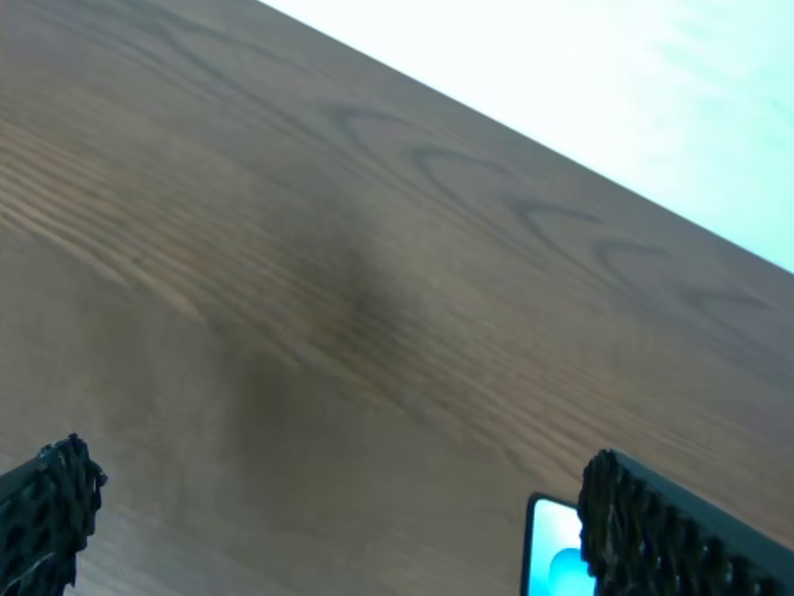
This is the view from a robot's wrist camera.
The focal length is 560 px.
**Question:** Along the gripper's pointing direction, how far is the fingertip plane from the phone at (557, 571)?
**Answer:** 18.6 cm

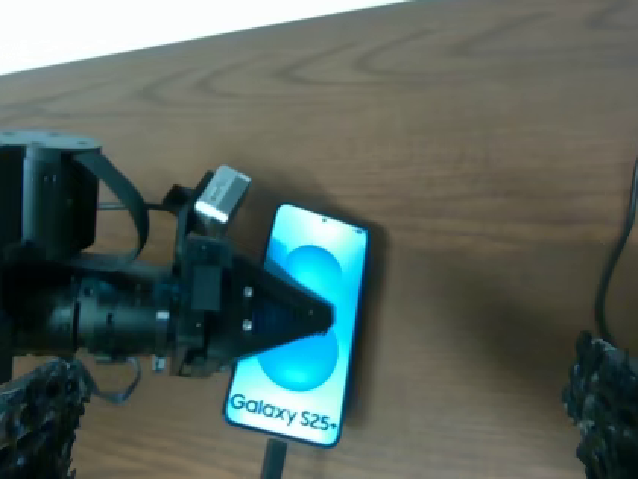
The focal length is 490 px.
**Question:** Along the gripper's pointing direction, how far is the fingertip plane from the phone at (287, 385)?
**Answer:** 16.4 cm

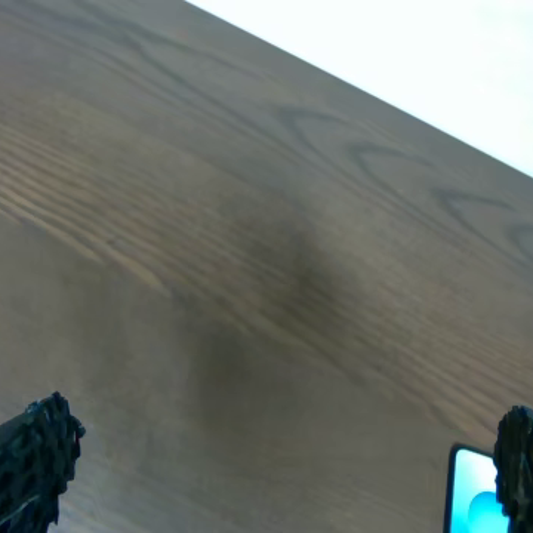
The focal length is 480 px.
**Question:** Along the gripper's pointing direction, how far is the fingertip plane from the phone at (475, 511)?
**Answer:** 18.6 cm

